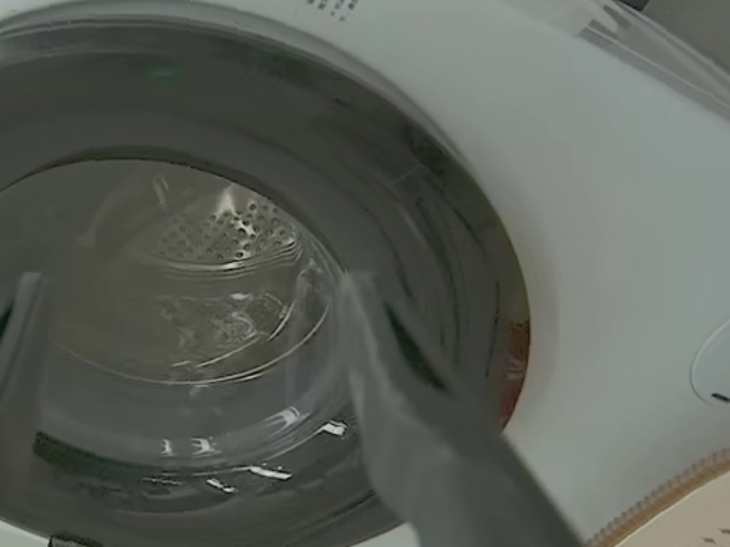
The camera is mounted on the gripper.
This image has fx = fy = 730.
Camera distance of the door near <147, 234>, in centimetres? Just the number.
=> 52.4
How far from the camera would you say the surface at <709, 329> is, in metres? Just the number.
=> 0.562
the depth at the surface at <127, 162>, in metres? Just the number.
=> 0.471
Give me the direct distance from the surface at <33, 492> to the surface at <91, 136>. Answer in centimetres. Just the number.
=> 35.8
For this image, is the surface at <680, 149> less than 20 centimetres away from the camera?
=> Nope.
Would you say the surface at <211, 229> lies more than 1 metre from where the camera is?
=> Nope.
